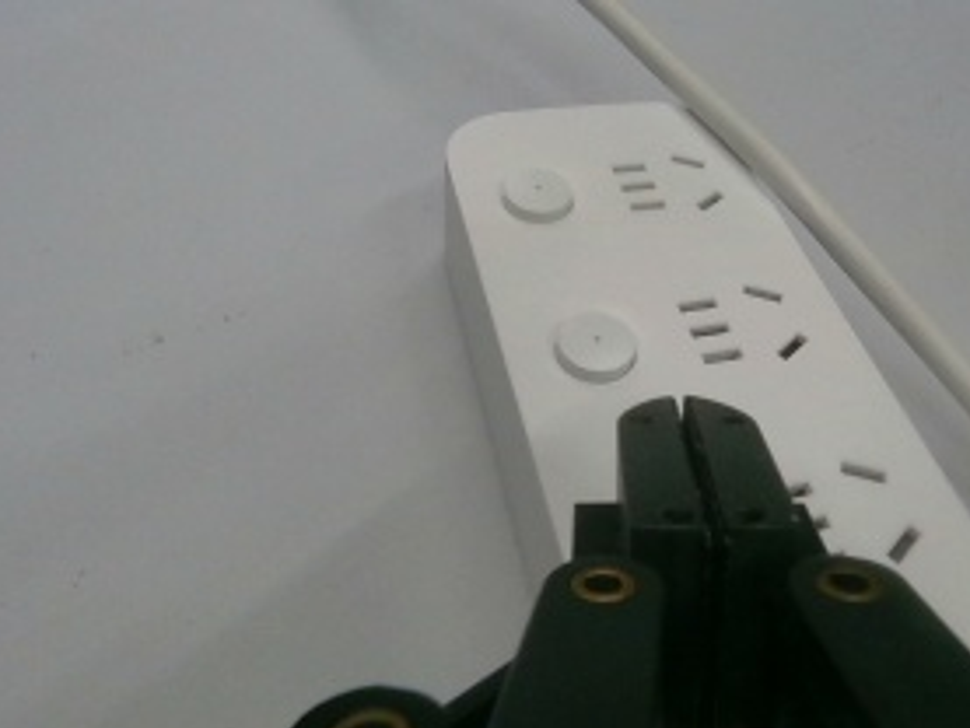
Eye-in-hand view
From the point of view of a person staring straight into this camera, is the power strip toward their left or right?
left
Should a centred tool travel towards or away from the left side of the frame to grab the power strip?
away from
